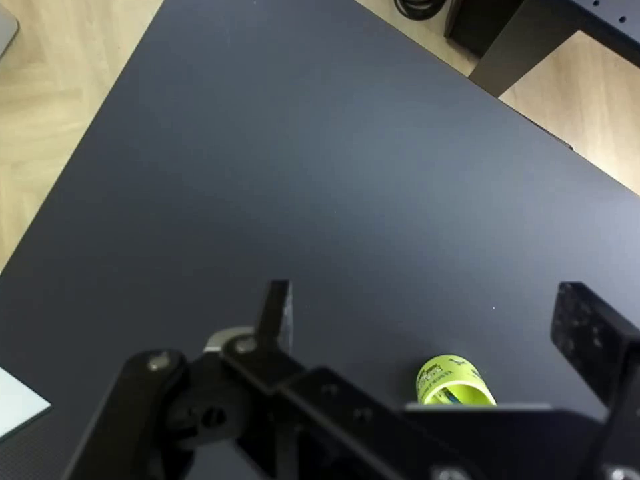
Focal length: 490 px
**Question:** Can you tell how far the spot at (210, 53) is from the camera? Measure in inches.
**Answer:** 25.0

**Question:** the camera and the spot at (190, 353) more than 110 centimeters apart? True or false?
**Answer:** false

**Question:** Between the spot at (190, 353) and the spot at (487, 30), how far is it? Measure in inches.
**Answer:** 40.7

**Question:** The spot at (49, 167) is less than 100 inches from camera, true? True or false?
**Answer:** true

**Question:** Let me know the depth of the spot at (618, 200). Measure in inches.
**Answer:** 23.3

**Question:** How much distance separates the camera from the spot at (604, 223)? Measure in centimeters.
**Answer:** 59.6

